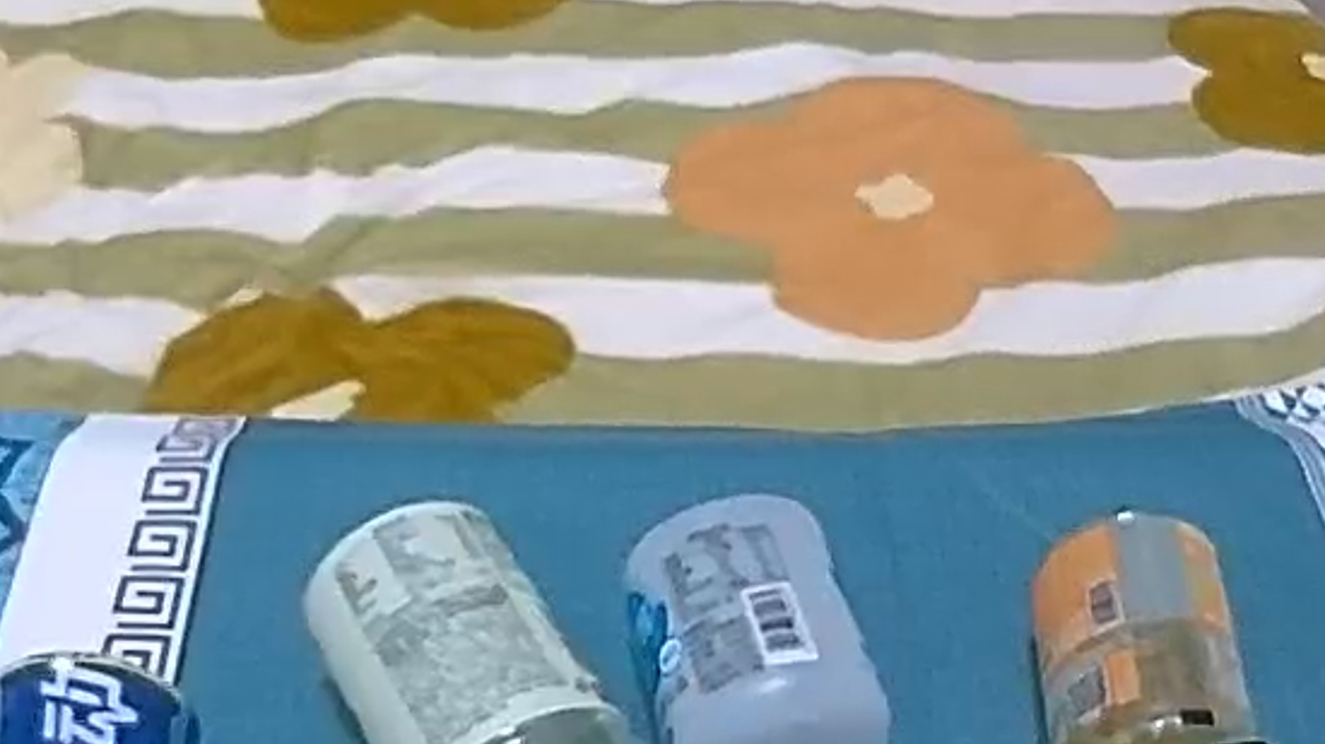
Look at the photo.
> Cropping steadily from the right border, which object starts losing pixels first: the grey-white cup at x=755, y=658 or the orange-labelled cup at x=1133, y=677?
the orange-labelled cup
> If this image were shown on a transparent display and viewed from its front, is the orange-labelled cup at x=1133, y=677 to the left or right of the grey-white cup at x=755, y=658?
right
